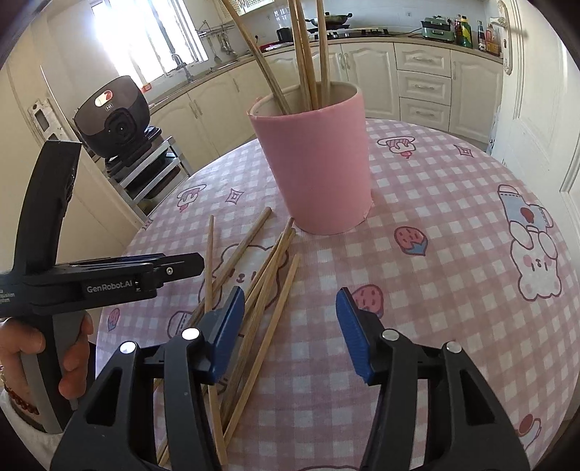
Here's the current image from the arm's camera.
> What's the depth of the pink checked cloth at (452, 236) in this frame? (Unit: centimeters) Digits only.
15.2
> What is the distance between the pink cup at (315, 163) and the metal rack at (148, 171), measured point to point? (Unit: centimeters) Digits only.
87.3
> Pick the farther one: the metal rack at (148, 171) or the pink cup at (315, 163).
metal rack
